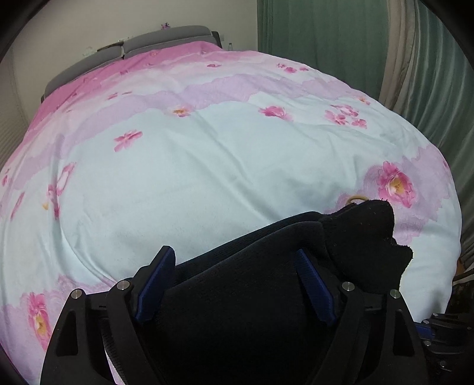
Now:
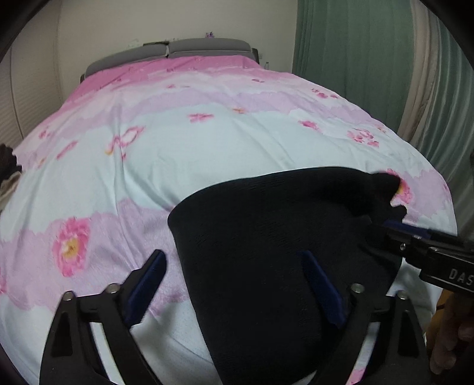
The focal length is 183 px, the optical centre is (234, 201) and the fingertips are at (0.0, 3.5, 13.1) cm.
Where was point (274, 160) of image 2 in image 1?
[222, 184]
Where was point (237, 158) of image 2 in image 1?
[166, 198]
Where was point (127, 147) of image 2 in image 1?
[60, 197]
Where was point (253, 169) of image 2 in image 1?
[188, 213]
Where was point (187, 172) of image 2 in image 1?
[111, 232]
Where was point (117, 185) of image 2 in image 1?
[53, 254]
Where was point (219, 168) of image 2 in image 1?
[144, 220]
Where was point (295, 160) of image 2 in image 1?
[253, 178]
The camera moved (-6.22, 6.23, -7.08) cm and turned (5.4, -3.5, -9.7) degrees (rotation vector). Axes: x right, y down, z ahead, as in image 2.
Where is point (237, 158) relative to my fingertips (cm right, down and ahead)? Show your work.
Match in image 1: (166, 198)
Lens distortion: small
Corrected for the turn = (166, 198) rotated by (-5.4, 3.5, 9.7) degrees = (178, 205)
Parallax in x = 178 - 237 = -59 px
Pixels from centre = 178 - 234 = -56 px
Depth = (focal length × move right - pixels from centre × move ahead) / parallax = (183 × (-6.22) - (-56) × (-7.08)) / (-59) = (-1138.26 - 396.48) / (-59) = -1534.74 / (-59) = 26.0 cm
Right of the camera = (x - centre x) × depth / focal length = (237 - 234) × 26.0 / 183 = 0.4 cm
Down from the camera = (y - centre y) × depth / focal length = (158 - 201) × 26.0 / 183 = -6.1 cm
From the fingertips = (right, down, depth) - fingertips = (0.4, -6.1, 26.0) - (0.0, 3.5, 13.1) = (0.4, -9.6, 12.9) cm
Is that point where the fingertips would close? no
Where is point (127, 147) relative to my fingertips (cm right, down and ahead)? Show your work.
Match in image 1: (60, 197)
Lens distortion: too large to triangulate
Estimated depth ≈ 26.4 cm
Right of the camera ≈ -18.3 cm
Down from the camera ≈ -9.2 cm
From the fingertips = (right, down, depth) - fingertips = (-18.3, -9.2, 26.4) - (0.0, 3.5, 13.1) = (-18.3, -12.7, 13.3) cm
Is that point where the fingertips would close? no
